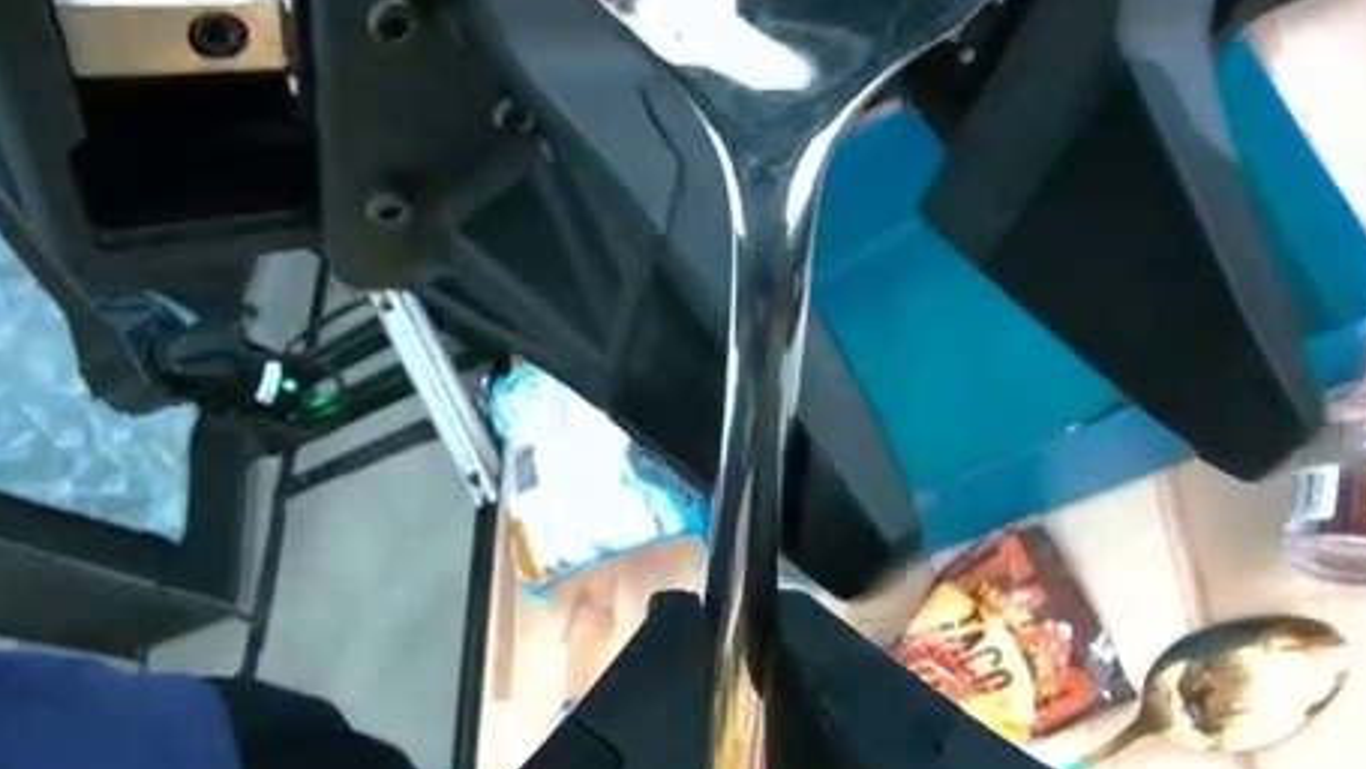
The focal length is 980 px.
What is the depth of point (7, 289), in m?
2.285
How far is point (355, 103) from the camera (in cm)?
10.0
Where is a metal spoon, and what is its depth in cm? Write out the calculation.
Location: (1250, 677)
Edge pixels: (1193, 634), (1210, 750)
Size in the image = √((1210 − 1193)² + (750 − 634)²) = 117 px
Real size ≈ 3.9 cm
Distance = focal length × real size ÷ size in the image = 980 × 3.9 ÷ 117 = 32.7 cm
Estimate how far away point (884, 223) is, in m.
0.489
